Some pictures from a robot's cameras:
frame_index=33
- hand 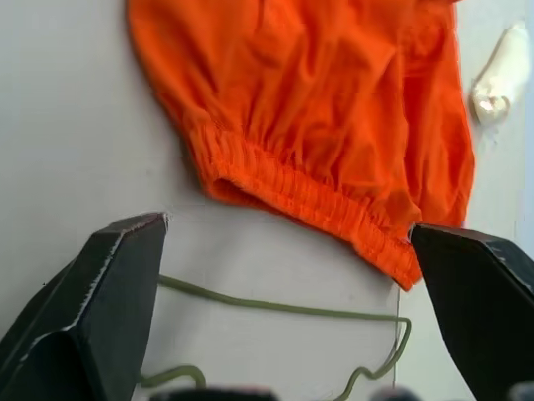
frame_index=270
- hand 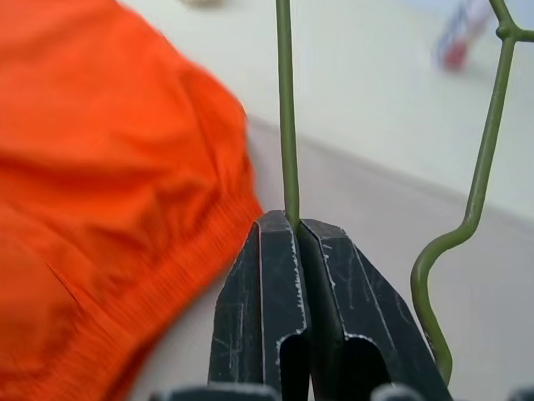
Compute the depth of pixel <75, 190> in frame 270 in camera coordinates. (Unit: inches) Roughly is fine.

Depth: 9 in.

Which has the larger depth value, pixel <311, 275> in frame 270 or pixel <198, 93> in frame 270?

Pixel <198, 93> in frame 270 is the farther one.

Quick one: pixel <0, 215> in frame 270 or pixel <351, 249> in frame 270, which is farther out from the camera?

Pixel <0, 215> in frame 270 sits farther back.

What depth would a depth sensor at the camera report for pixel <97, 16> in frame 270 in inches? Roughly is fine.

It's 14 in away.

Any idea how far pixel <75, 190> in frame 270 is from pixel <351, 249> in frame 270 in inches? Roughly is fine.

Looks like 8 in.

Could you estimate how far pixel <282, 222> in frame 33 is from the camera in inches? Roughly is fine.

I'd say 8 in.

